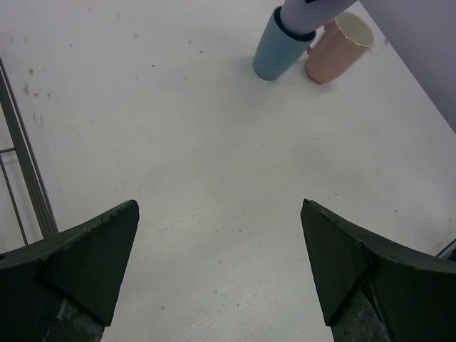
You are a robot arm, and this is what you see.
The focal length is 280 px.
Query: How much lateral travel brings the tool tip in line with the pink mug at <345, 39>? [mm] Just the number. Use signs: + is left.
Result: -199
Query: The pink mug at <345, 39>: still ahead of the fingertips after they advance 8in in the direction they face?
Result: Yes.
